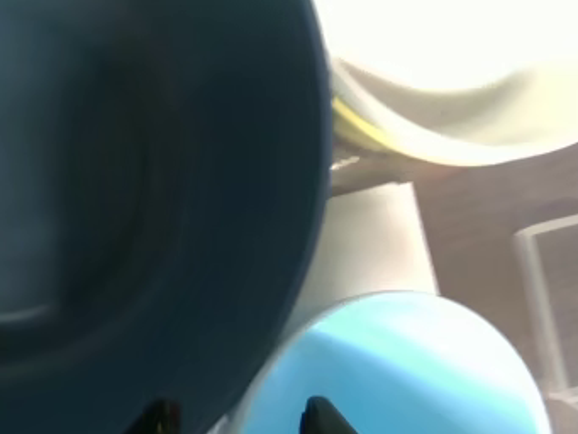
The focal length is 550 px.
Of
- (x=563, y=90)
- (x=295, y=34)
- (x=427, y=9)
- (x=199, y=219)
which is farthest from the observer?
(x=427, y=9)

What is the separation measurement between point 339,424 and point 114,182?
0.109 metres

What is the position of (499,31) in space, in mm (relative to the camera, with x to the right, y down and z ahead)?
(74, -66, 208)

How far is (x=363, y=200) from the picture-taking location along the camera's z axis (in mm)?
209

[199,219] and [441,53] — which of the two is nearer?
[199,219]

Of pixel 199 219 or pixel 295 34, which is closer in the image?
pixel 295 34

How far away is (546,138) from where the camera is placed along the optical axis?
165mm

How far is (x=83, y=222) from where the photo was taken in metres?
0.159

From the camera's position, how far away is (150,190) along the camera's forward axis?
163 mm

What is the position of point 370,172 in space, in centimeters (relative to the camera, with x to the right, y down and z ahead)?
(3.0, -1.7, 21.2)

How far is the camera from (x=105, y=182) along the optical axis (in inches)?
6.35

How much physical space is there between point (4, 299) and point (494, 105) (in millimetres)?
171

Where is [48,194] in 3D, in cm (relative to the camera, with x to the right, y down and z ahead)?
(-7.2, -0.7, 15.7)

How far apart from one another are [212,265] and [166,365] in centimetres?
2.7

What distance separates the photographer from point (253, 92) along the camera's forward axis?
13.1cm

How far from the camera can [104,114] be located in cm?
16.1

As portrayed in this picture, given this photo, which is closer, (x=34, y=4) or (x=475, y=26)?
(x=34, y=4)

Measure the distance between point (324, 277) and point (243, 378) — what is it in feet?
0.328

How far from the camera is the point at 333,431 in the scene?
0.078m

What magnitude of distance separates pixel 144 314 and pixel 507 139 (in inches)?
4.62

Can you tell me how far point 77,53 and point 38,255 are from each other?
61 millimetres

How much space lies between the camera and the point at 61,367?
0.145 metres

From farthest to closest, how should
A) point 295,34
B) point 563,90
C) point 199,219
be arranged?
point 563,90
point 199,219
point 295,34
